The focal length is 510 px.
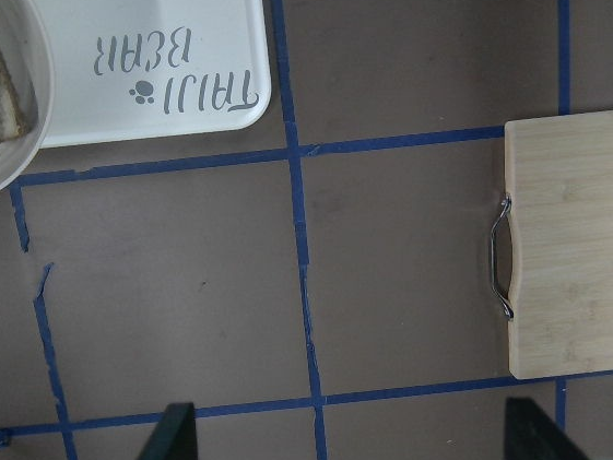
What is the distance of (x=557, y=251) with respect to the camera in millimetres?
443

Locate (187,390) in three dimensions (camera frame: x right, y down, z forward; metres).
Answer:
(-0.113, 0.152, 0.482)

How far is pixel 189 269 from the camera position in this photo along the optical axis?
45.6 cm

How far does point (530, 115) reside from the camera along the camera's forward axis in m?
0.431

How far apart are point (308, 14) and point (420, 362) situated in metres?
0.327

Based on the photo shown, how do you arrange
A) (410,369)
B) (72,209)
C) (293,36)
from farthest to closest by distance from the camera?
(410,369) → (72,209) → (293,36)

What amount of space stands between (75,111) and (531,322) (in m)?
0.439

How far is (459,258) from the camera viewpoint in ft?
1.501

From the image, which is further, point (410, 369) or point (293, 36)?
point (410, 369)

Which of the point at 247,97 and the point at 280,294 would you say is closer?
the point at 247,97

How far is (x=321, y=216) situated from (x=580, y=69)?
25.3 cm

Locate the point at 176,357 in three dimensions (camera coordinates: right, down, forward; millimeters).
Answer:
(-121, 119, 474)

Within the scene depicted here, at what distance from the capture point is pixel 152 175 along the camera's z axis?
43.8 cm

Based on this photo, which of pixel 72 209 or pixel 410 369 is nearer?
pixel 72 209

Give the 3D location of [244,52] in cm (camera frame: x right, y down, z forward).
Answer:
(-5.1, -14.6, 41.5)

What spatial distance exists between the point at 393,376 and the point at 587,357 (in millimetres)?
179

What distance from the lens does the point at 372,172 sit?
0.440 m

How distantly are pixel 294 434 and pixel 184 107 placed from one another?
0.323m

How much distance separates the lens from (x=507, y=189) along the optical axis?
17.22 inches

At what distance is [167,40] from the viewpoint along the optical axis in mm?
413

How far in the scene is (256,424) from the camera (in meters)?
0.491

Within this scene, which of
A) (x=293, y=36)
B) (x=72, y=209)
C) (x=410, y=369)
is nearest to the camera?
(x=293, y=36)

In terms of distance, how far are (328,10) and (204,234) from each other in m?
0.216
